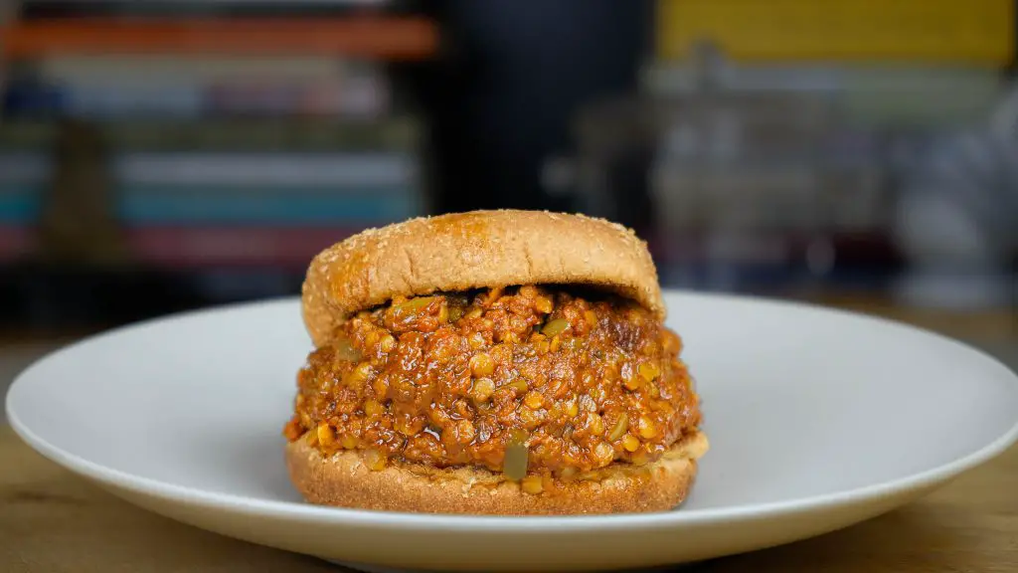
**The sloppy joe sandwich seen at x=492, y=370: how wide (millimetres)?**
Just about 103 mm.

